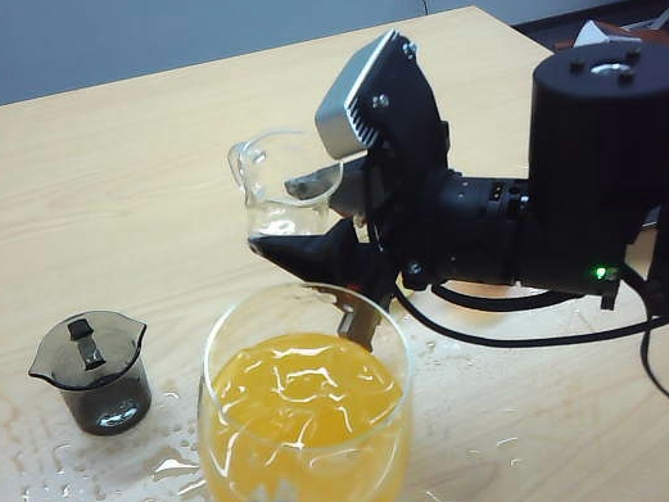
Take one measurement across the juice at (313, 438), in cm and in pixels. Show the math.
Real size ≈ 7.5 cm
Endpoints: (202, 394), (403, 474)
Size in pixels = √((403 − 202)² + (474 − 394)²) = 216 px
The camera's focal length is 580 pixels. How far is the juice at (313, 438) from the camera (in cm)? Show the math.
Depth = focal length × real size ÷ size in pixels = 580 × 7.5 ÷ 216 = 20.1 cm
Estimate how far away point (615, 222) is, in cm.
25.2
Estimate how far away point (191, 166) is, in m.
0.577
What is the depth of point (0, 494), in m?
0.348
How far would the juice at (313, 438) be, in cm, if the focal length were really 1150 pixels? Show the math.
Depth = focal length × real size ÷ size in pixels = 1150 × 7.5 ÷ 216 = 39.9 cm
